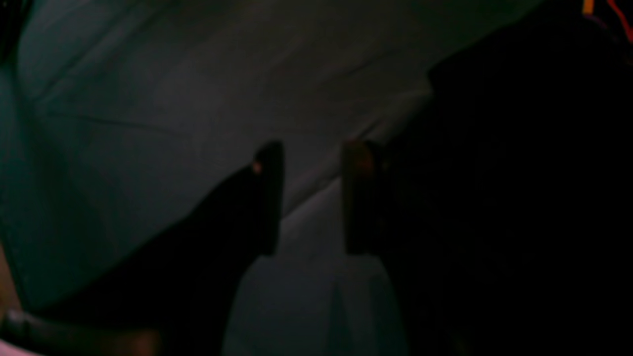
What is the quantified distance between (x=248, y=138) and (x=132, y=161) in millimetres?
119

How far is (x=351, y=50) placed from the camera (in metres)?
0.20

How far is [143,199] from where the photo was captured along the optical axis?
242 millimetres

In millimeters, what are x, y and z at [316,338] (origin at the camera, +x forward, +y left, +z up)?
(198, 4, -117)

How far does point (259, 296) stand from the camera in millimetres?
210

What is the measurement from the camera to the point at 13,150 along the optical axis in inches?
11.26

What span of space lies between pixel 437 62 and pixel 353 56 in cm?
6.1

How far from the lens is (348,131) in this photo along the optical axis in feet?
0.66

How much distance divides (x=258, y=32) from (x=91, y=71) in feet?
0.60

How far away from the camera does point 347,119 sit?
0.20 meters

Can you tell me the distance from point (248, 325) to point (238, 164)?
128 millimetres

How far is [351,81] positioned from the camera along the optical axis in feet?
0.67

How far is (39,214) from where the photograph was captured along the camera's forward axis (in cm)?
27.1

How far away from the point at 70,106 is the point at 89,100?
1.01 inches

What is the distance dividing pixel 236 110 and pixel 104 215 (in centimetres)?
16.3

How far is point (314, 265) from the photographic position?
0.20 meters

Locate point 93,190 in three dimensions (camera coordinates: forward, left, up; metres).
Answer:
(0.256, 0.220, -0.009)

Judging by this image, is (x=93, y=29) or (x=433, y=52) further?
(x=93, y=29)

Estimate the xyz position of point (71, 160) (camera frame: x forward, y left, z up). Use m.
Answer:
(0.266, 0.251, 0.020)

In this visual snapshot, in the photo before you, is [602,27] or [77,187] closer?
[602,27]
